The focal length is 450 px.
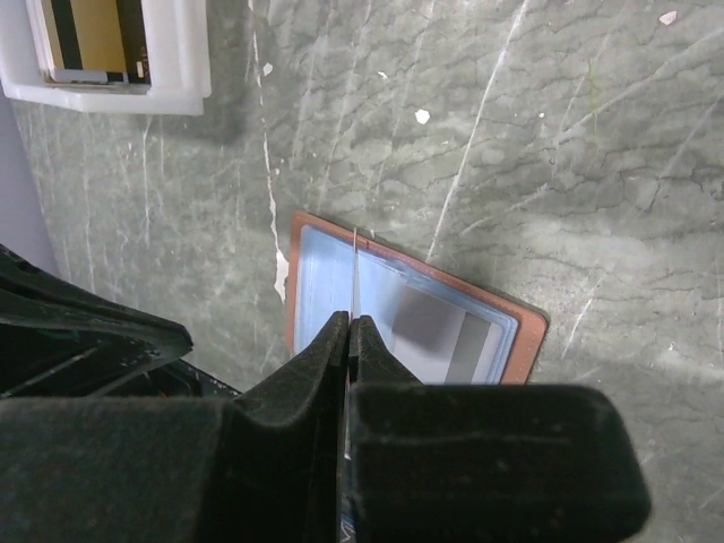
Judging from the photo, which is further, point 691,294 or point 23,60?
point 23,60

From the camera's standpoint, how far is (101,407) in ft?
0.108

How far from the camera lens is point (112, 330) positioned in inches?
8.24

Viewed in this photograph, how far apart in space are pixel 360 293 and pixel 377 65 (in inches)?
4.71

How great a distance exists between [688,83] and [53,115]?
58.6 centimetres

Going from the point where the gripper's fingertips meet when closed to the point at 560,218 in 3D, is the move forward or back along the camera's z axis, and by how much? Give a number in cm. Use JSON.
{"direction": "forward", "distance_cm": 3.2}

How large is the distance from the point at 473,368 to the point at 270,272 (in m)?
0.162

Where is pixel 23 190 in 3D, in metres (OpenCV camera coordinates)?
(-0.479, -0.107, 0.607)

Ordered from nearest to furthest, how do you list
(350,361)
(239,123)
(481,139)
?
(350,361) → (481,139) → (239,123)

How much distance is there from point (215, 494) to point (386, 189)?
8.29 inches

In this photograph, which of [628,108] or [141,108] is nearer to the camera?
[628,108]

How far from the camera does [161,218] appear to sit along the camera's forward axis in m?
0.398

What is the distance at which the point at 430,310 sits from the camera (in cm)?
22.6

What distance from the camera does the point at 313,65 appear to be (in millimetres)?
241

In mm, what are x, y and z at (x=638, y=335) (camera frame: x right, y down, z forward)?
(106, 26, 174)

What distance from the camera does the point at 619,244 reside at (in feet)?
0.558

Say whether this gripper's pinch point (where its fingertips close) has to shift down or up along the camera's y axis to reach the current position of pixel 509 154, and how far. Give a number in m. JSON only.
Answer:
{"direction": "up", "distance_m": 0.065}

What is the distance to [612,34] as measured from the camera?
0.504ft

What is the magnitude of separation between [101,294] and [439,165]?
51.2 centimetres

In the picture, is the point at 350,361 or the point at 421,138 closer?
the point at 350,361

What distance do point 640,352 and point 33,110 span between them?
663 millimetres

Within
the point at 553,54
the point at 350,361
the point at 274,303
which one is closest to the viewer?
the point at 350,361

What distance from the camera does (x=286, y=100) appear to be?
0.854 ft

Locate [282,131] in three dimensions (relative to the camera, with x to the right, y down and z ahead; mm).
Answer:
(-54, -83, 270)

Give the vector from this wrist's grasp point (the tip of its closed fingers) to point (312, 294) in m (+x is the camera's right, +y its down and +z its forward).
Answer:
(-0.033, -0.001, 0.126)

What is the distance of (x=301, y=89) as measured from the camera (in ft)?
0.824

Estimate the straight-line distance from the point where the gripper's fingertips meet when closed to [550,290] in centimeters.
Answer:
9.2
